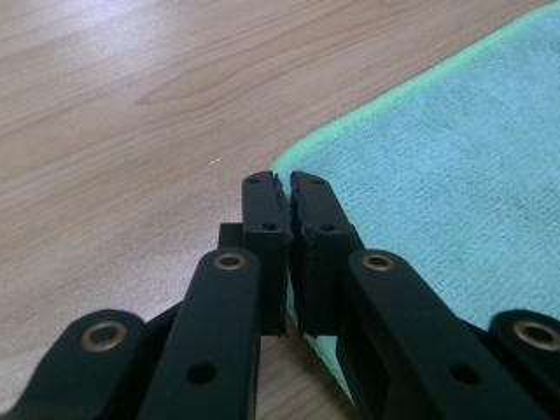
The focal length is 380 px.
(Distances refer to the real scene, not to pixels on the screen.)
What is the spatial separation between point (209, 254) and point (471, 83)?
0.138 meters

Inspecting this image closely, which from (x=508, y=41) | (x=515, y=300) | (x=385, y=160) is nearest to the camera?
(x=515, y=300)

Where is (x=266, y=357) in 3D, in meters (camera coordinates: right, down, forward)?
(-0.004, 0.041, 0.106)

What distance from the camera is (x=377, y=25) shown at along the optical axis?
0.575 ft

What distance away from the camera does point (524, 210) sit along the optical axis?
0.124 metres

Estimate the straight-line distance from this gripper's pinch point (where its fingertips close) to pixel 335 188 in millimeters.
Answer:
21

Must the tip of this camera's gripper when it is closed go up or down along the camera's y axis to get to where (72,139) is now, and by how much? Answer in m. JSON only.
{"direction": "up", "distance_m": 0.020}

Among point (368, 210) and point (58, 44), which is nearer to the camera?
point (368, 210)

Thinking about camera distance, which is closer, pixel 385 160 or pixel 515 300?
pixel 515 300

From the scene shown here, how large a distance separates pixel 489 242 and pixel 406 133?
46 mm

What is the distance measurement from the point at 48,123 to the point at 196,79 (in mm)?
56

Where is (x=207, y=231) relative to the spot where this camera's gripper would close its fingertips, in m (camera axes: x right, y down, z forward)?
(-0.021, 0.011, 0.012)

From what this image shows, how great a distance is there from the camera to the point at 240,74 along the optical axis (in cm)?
15.1

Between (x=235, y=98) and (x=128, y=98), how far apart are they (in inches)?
1.57

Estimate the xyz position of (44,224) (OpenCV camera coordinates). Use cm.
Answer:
(-7.3, 0.5, 11.3)

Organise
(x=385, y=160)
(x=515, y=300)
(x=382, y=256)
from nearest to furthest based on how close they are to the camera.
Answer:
(x=382, y=256), (x=515, y=300), (x=385, y=160)

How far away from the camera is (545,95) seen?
0.527 feet

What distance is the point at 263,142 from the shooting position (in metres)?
0.138

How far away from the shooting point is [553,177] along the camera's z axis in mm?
134

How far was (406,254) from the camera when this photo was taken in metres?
0.108

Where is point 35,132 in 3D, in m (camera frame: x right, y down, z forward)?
(-0.085, -0.027, 0.127)

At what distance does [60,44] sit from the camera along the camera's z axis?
0.146 meters

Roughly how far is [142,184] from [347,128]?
7.3cm

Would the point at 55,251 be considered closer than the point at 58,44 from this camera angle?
Yes

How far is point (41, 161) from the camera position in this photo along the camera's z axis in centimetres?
12.2

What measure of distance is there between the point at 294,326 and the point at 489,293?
54 mm

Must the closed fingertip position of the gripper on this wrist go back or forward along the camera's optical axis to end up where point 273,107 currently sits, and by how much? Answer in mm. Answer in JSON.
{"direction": "forward", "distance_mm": 38}
